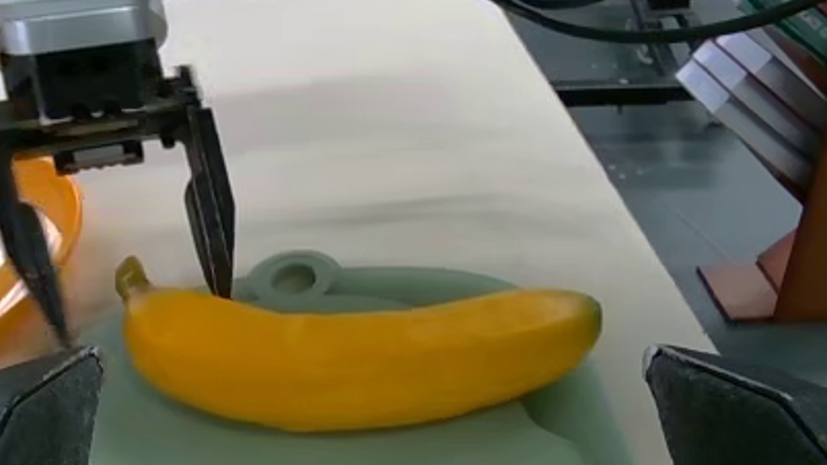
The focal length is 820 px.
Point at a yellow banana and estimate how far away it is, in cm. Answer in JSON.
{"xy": [235, 361], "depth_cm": 25.0}
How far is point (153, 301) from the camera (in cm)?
27.2
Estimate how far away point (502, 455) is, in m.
0.24
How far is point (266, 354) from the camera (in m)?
0.25
